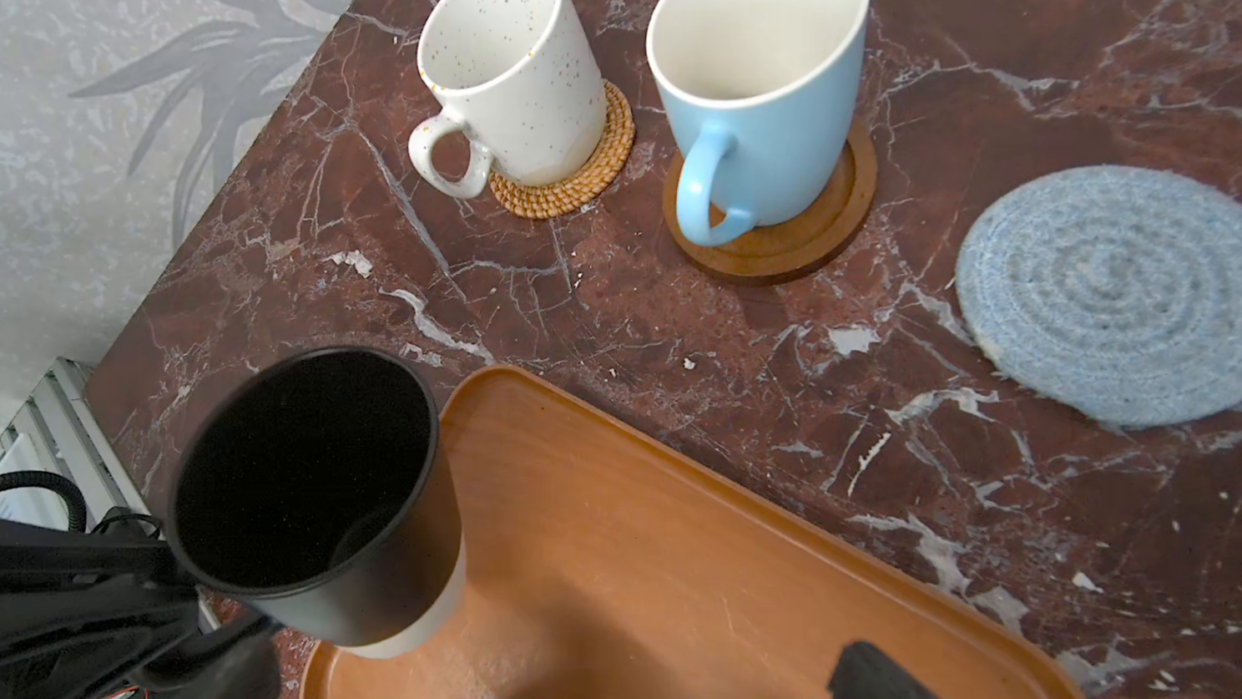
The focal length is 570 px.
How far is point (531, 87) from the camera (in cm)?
29.5
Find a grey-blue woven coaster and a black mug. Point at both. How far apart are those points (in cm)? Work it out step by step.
Grey-blue woven coaster: at (1127, 282), depth ≈ 23.3 cm
Black mug: at (270, 494), depth ≈ 22.1 cm
Gap across the image ≈ 35.6 cm
Depth gap = 23.3 - 22.1 = 1.2 cm
Total distance = √(gap across the image² + depth gap²) = √(35.6² + 1.2²) = 35.6 cm
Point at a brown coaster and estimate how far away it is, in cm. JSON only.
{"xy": [537, 202], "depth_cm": 37.6}
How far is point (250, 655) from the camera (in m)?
0.09
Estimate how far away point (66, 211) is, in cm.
52.2
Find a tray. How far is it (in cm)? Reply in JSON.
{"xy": [664, 609], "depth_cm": 26.5}
